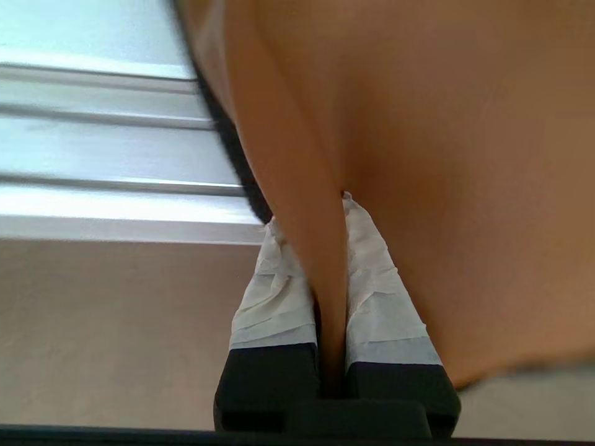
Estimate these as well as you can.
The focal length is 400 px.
Comparing point <217, 171> with point <331, 66>, the nearer to the camera is point <331, 66>.
Point <141, 294> lies at roughly 25 cm from the camera.
Measured in 3D, the distance from point <331, 66> to point <457, 227> is 8 cm.
The camera sees point <566, 302> at a depth of 18 cm.
Point <334, 84> lies at roughly 14 cm from the camera.
Point <473, 44> is at a depth of 15 cm.
